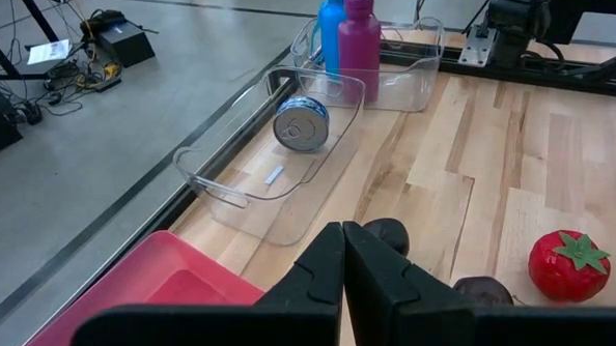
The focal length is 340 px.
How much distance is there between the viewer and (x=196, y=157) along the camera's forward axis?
21.16 inches

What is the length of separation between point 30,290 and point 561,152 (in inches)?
73.66

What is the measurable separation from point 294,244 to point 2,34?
429.6 centimetres

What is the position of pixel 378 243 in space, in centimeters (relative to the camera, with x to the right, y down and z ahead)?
(1.8, 1.8, 8.7)

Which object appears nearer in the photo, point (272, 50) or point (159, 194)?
point (159, 194)

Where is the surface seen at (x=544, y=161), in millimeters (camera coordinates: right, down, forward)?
(345, -17, 482)

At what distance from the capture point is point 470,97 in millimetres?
610

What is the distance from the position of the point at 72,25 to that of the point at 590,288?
4114 mm

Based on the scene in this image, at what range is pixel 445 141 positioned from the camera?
21.00 inches

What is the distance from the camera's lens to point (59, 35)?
3117 millimetres

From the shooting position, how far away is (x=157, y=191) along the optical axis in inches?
68.73

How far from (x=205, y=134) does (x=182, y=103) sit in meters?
0.455

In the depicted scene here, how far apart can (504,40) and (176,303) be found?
2.217 ft

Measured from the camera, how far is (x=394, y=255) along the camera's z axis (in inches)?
3.14

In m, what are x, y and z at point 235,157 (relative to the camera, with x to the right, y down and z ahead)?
(-0.120, -0.025, 0.559)

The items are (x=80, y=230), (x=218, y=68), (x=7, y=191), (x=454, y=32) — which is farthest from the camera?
(x=218, y=68)

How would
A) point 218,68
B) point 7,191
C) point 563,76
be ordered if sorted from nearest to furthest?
point 563,76
point 7,191
point 218,68

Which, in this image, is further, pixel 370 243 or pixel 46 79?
pixel 46 79

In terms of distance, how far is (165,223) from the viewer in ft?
1.525

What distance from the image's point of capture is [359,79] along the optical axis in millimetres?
590

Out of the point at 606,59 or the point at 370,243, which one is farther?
the point at 606,59

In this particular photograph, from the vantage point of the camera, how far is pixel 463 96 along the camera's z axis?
61.5 cm

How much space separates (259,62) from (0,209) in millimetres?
1849
